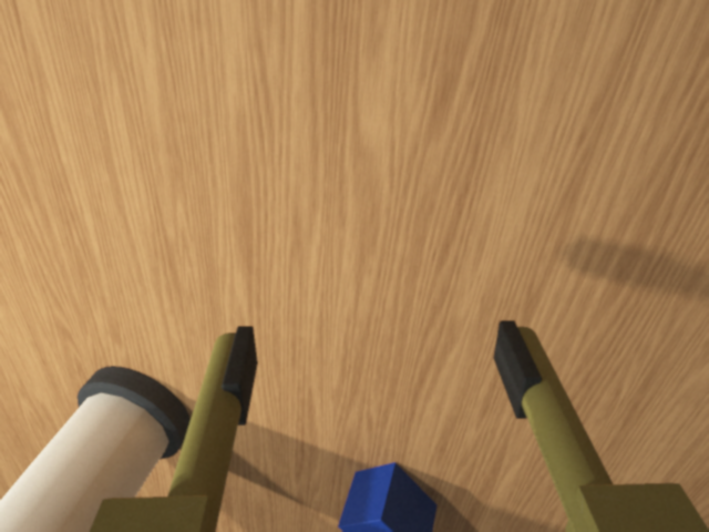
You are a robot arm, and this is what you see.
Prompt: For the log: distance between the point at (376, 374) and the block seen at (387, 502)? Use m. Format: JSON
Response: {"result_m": 0.094}

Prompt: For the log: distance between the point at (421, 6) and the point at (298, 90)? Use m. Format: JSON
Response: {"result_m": 0.065}

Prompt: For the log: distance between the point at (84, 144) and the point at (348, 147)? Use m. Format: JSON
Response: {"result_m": 0.151}

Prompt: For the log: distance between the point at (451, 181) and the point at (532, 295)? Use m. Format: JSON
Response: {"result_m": 0.073}

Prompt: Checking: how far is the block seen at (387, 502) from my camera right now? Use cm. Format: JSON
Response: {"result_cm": 36.0}

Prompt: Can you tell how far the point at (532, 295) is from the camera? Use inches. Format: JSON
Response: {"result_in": 10.6}

